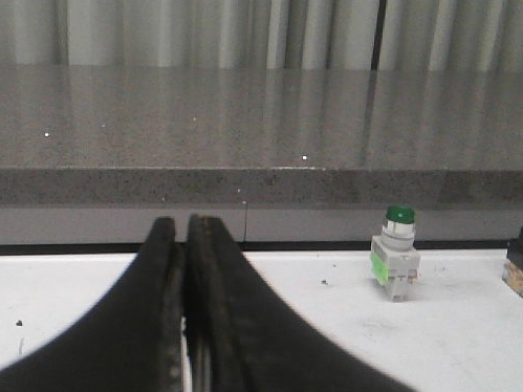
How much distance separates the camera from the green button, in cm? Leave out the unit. 45.5
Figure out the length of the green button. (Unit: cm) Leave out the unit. 8.5
